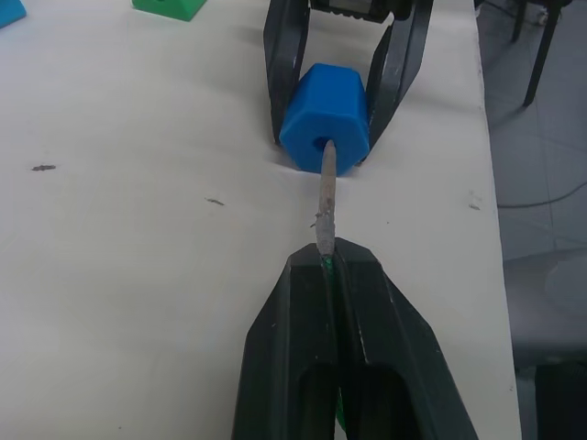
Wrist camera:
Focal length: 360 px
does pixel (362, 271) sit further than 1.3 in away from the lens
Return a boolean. true
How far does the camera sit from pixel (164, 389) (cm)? Maybe 9.4 cm.
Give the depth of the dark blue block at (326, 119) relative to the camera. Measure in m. Depth: 0.122 m.
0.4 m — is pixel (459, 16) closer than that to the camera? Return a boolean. true
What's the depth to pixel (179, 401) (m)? It's roughly 0.092 m from the lens.
